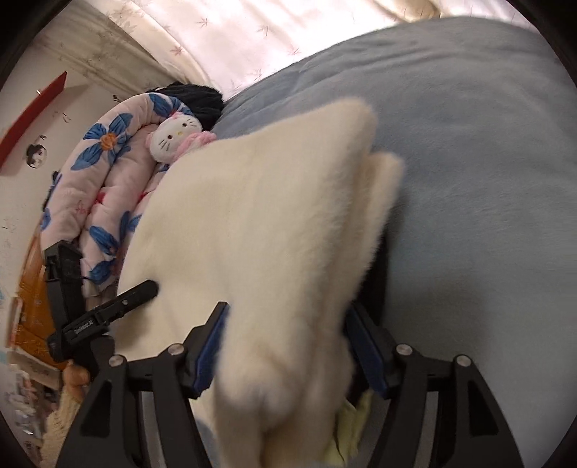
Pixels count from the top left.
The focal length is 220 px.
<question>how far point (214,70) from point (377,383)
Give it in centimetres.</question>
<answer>Close to 107.0 centimetres.</answer>
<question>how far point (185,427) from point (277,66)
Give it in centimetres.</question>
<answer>Close to 103.0 centimetres.</answer>
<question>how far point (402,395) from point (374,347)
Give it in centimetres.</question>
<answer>Close to 2.4 centimetres.</answer>
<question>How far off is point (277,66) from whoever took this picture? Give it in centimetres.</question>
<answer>68.6 centimetres, roughly.</answer>
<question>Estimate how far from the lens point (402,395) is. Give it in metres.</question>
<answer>It's about 0.048 metres away.</answer>
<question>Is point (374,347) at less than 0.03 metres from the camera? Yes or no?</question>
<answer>No</answer>
